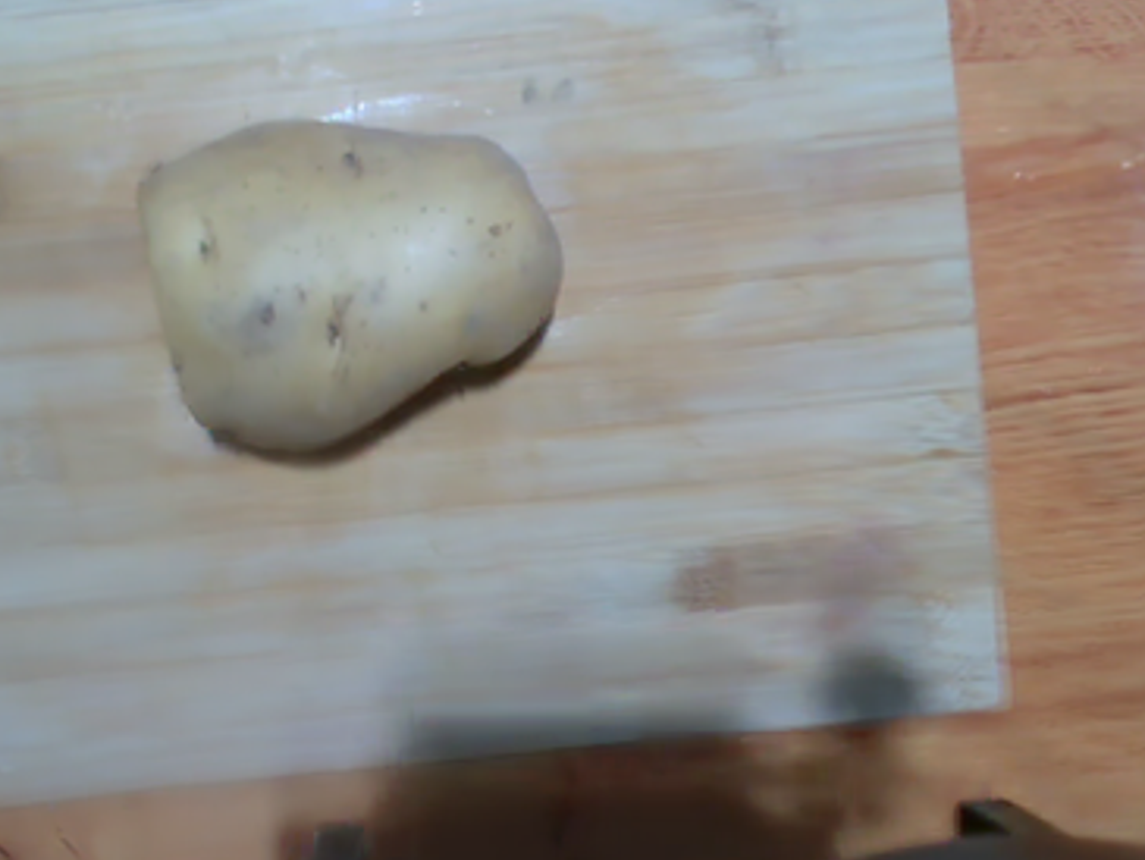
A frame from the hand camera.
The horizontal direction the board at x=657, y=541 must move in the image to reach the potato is left.
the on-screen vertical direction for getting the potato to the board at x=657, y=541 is down
